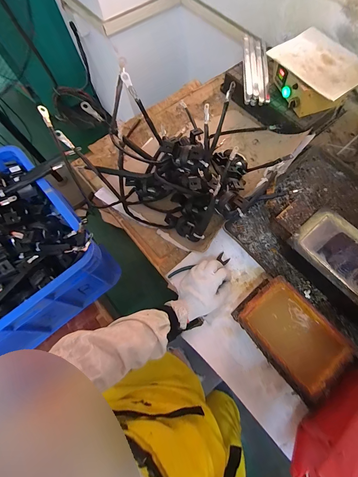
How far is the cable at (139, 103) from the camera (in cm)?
57.5
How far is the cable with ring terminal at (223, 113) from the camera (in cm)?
53.2
